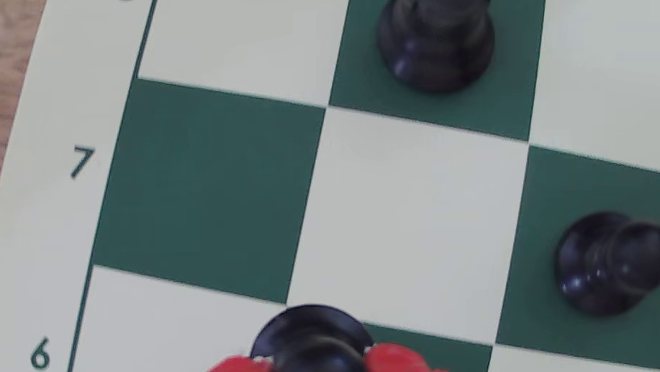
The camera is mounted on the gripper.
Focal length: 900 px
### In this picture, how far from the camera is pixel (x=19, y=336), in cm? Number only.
15.9

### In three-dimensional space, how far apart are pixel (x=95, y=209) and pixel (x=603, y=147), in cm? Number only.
9.5

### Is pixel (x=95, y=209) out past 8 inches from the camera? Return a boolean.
false

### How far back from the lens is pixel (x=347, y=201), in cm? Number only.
15.9

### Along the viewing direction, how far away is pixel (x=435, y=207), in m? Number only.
0.158

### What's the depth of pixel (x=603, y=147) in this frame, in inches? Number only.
6.2

